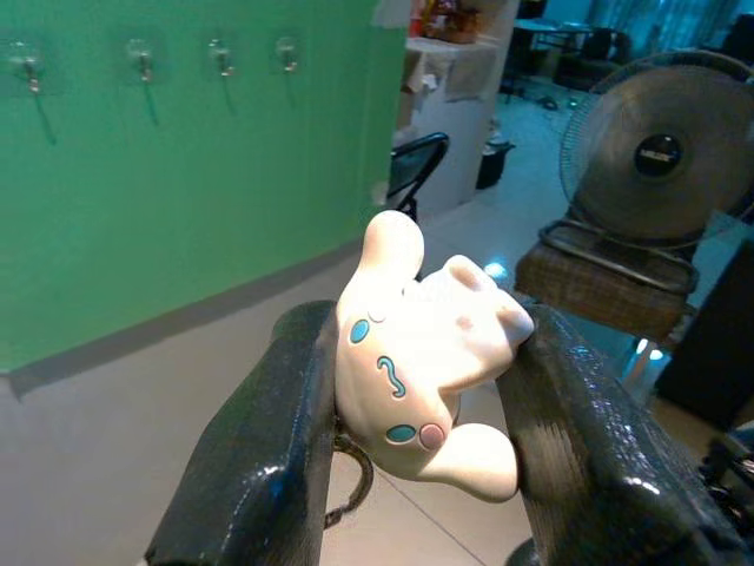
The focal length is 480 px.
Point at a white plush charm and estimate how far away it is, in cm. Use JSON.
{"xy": [417, 342], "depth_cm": 8.2}
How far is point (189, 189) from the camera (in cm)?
54.5
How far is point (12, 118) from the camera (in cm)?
39.5
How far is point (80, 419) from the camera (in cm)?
58.5
